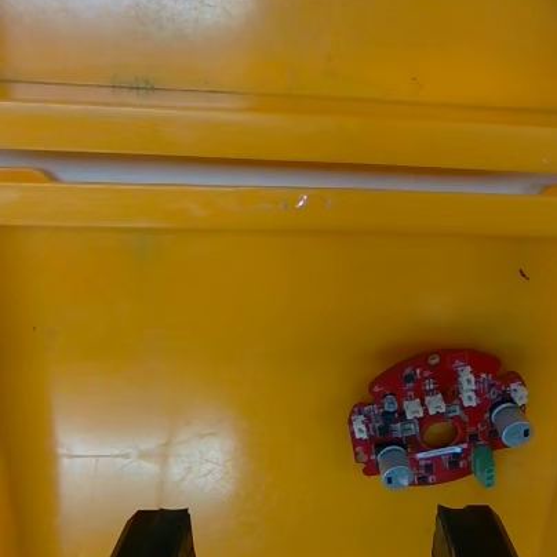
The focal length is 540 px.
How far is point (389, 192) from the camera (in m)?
0.180
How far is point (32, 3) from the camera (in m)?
0.212
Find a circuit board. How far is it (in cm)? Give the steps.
Position in the image: (437, 410)
Opposite edges: (352, 438), (528, 394)
Span in pixels = sqrt((528 - 352)^2 + (438 - 394)^2) = 181 px
Actual span ≈ 8.9 cm
Depth = focal length * actual span / span in pixels = 540 * 8.9 / 181 = 26.6 cm
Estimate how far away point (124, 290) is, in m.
0.250
